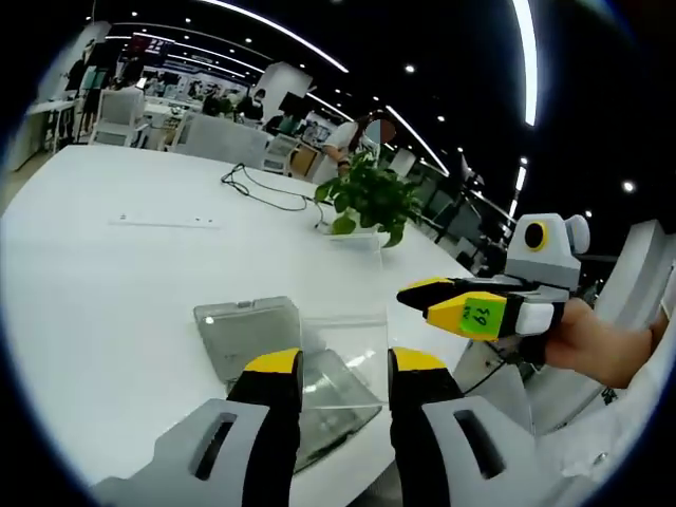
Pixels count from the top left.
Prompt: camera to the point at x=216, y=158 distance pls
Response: The camera is 35.8 in from the point at x=216, y=158.

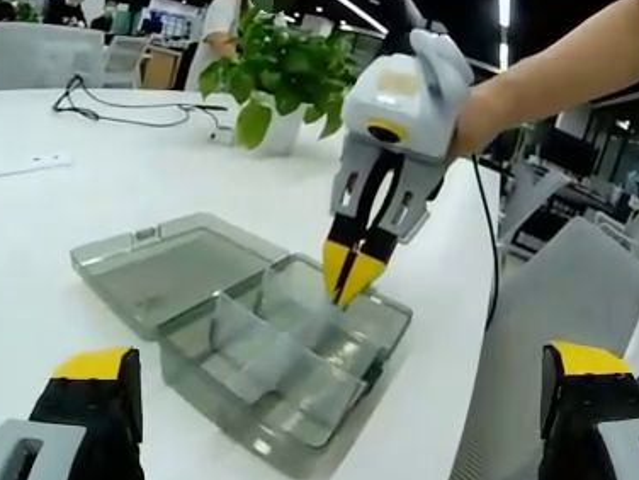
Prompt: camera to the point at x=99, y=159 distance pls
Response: The camera is 18.7 in from the point at x=99, y=159.

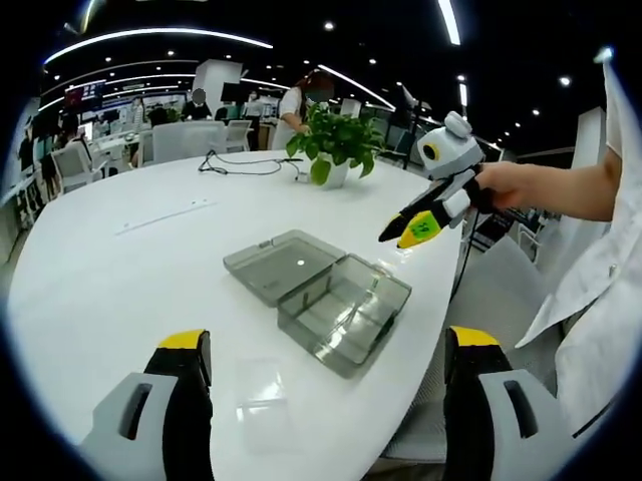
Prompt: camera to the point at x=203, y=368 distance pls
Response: The camera is 2.7 in from the point at x=203, y=368.

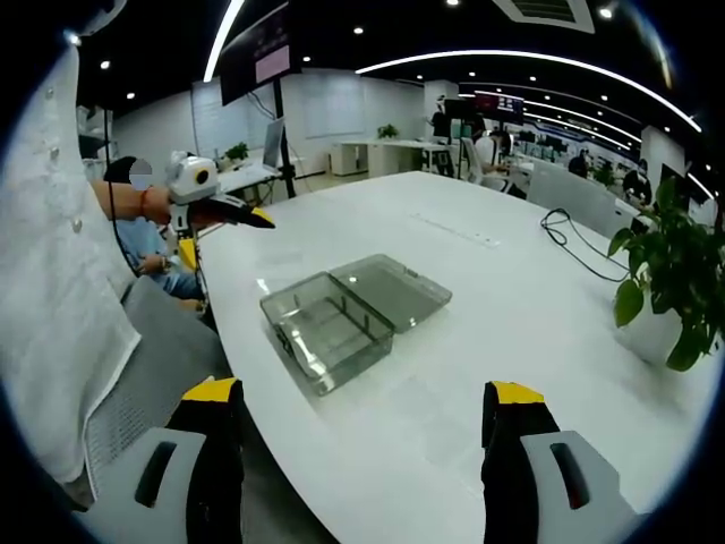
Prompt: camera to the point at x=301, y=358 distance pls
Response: The camera is 11.5 in from the point at x=301, y=358.

